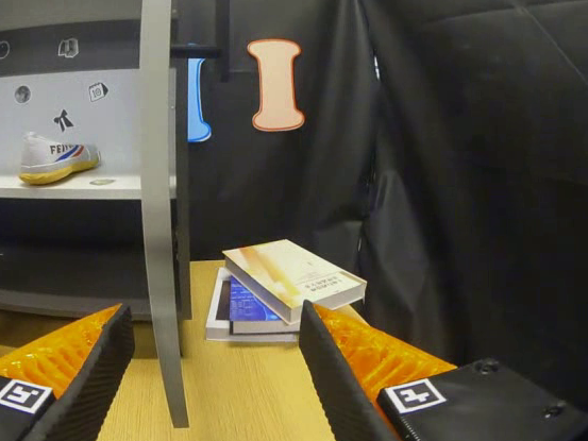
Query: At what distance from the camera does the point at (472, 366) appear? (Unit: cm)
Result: 9.1
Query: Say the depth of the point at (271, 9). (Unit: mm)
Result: 859
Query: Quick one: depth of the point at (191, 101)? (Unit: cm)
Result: 82.9
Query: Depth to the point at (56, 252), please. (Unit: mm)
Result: 568
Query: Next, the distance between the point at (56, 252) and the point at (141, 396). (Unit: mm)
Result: 360
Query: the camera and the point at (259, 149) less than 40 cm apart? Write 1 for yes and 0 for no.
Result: 0
